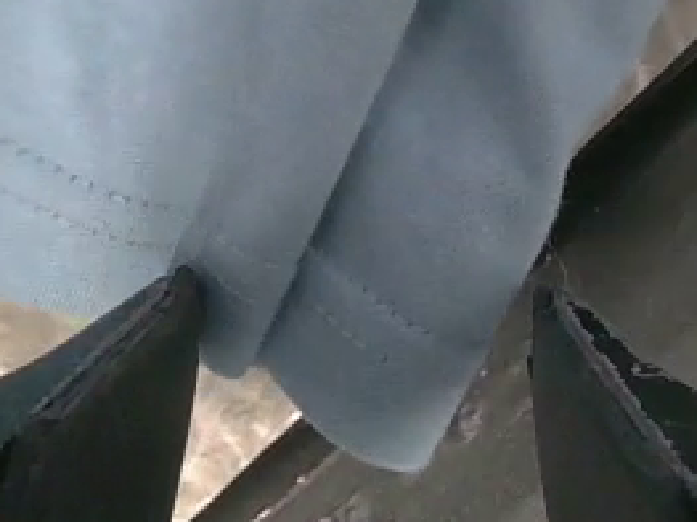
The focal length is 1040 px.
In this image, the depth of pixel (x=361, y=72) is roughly 6 inches.
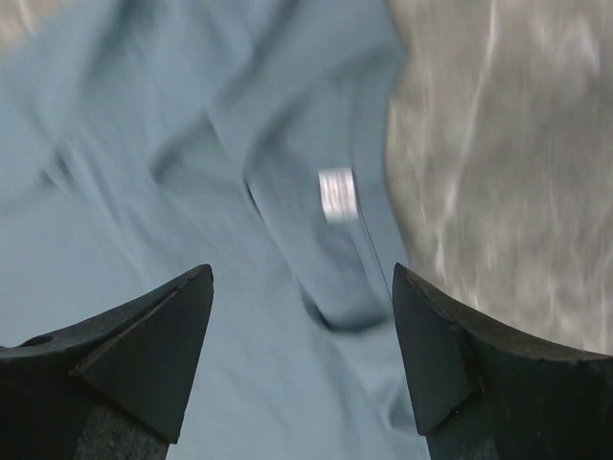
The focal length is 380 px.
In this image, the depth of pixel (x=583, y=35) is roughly 8 inches.
